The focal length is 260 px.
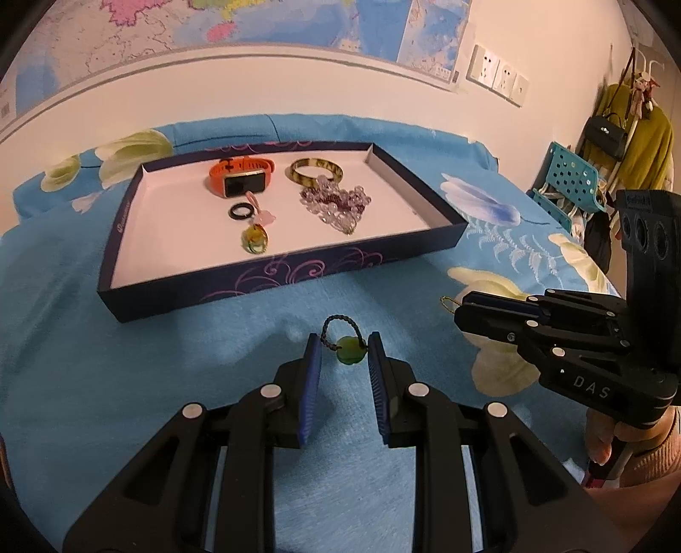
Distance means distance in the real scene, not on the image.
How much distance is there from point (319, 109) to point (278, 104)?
0.07 metres

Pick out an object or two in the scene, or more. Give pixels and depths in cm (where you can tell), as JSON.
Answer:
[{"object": "green bead charm", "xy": [350, 350], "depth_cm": 12.6}, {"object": "bangle", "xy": [316, 171]}, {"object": "turquoise chair", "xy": [566, 187]}, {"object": "dark blue tray", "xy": [273, 272], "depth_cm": 15.9}, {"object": "orange watch", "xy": [241, 177], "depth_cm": 21.9}, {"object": "black ring", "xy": [241, 212]}]

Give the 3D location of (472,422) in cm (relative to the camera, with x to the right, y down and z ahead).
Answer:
(4.1, 4.7, 6.6)

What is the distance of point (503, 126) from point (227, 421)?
2.531 ft

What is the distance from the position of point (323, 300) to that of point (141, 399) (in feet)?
0.43

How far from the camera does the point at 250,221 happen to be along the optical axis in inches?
8.33

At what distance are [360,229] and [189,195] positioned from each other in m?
0.17

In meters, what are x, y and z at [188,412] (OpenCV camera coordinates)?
(-0.048, 0.043, 0.063)

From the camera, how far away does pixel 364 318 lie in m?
0.17

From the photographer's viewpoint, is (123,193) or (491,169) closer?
(123,193)

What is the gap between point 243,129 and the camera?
300mm

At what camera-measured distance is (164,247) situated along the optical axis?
0.564ft

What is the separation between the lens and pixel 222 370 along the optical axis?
0.13 metres

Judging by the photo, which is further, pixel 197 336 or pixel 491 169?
pixel 491 169

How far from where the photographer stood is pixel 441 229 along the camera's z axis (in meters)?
0.21

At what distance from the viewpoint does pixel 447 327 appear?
176 millimetres

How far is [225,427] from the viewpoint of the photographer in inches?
2.57

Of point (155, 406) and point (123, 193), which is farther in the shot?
point (123, 193)
